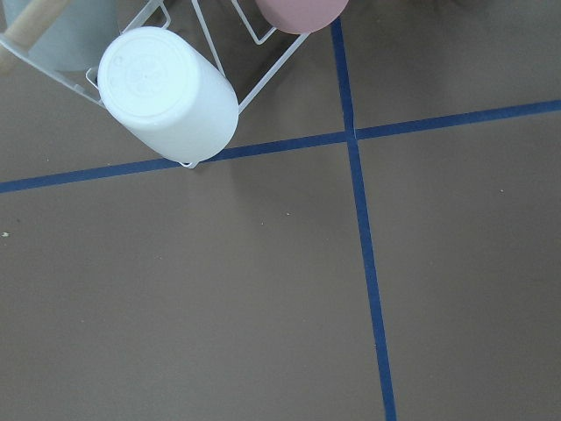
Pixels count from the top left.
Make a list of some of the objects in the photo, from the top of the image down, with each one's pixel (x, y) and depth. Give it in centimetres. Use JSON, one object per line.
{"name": "light gray cup", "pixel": [78, 39], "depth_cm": 27.9}
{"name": "white cup", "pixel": [152, 81], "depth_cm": 22.0}

